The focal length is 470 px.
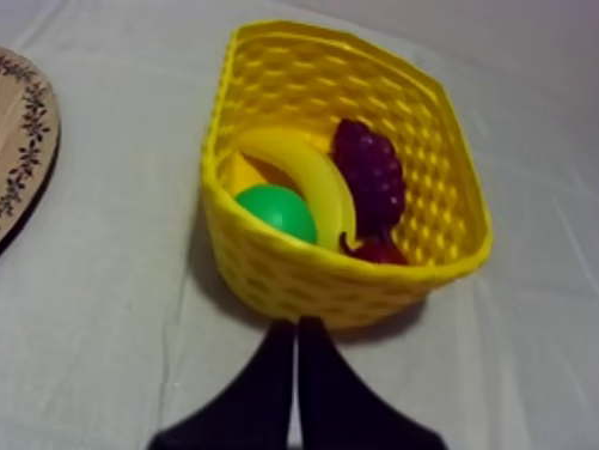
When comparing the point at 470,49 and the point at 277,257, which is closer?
the point at 277,257

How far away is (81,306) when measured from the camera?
273mm

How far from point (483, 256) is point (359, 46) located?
0.673ft

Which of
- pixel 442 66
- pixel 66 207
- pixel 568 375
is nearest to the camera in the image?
pixel 66 207

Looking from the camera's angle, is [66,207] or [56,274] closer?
[56,274]

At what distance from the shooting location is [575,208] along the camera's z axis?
1.637 ft

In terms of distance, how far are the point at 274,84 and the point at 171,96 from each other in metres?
0.102

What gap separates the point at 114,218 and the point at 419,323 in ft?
0.784

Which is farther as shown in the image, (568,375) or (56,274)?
(568,375)

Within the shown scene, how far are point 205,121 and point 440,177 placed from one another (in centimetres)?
20.8

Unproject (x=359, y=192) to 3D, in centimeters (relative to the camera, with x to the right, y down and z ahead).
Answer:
(4.4, -2.4, 33.9)

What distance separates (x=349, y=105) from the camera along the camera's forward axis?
0.403m

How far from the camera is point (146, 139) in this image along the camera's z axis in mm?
371

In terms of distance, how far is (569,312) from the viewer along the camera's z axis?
1.287 feet

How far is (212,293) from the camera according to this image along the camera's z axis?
0.307 meters

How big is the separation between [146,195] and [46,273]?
9.8 cm

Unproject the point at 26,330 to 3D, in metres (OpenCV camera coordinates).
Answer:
(-0.172, 0.066, 0.251)

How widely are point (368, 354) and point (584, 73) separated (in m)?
0.632

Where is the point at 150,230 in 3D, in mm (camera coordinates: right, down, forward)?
(-107, 4, 322)

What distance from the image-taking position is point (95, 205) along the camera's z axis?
32.0cm

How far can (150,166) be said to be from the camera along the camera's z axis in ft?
1.165

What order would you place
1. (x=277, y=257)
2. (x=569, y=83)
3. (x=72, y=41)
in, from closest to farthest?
(x=277, y=257)
(x=72, y=41)
(x=569, y=83)

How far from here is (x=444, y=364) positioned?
32.3 cm
